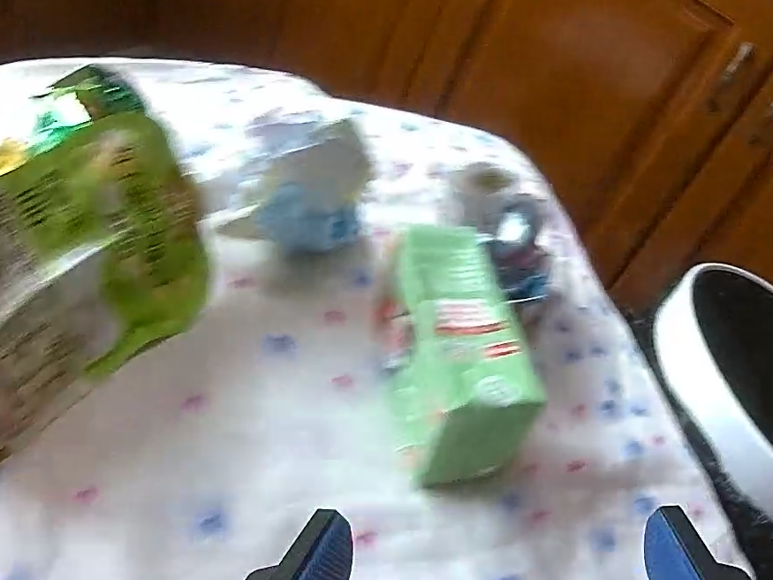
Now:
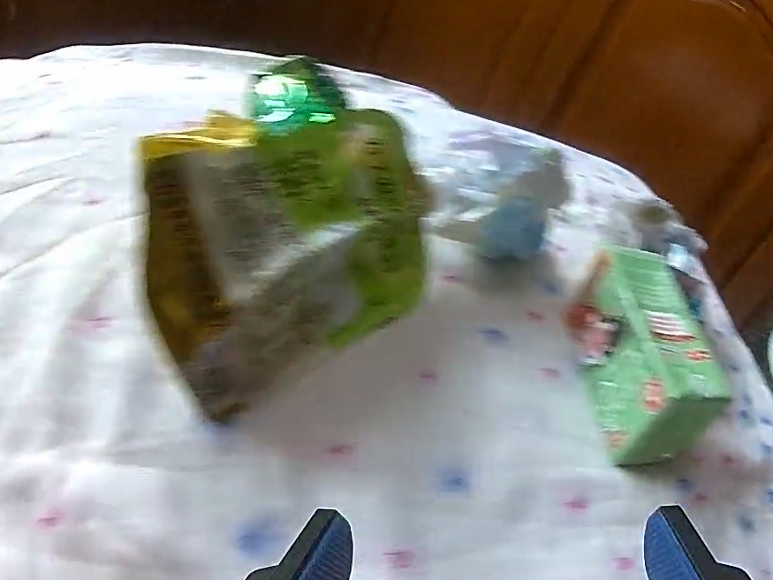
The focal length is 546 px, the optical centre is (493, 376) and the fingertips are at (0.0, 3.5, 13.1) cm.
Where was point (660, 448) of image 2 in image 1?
[472, 463]
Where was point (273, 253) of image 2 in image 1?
[10, 291]
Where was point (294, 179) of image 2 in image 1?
[37, 205]
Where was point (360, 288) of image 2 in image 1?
[123, 310]
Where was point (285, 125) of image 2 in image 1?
[46, 146]
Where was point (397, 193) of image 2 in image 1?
[156, 200]
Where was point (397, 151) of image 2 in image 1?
[156, 154]
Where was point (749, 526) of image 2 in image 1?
[609, 543]
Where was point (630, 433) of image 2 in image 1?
[424, 449]
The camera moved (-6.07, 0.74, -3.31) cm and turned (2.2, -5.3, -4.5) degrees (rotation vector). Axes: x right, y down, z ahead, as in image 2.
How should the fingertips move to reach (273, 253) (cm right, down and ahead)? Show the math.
Same point in image 1: (10, 291)
Lens distortion: too large to triangulate
Depth by eye ≈ 15.7 cm
Right of the camera ≈ -6.8 cm
Down from the camera ≈ -3.8 cm
Offset = (right, down, depth) - fingertips = (-6.8, -3.8, 15.7) - (0.0, 3.5, 13.1) = (-6.8, -7.3, 2.6) cm
If I closed now, would that point be between the fingertips? no
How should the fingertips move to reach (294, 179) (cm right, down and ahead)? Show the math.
Same point in image 1: (37, 205)
Lens distortion: too large to triangulate
Depth by eye ≈ 17.1 cm
Right of the camera ≈ -6.9 cm
Down from the camera ≈ -6.8 cm
Offset = (right, down, depth) - fingertips = (-6.9, -6.8, 17.1) - (0.0, 3.5, 13.1) = (-6.9, -10.3, 4.0) cm
If I closed now, would that point be between the fingertips? no
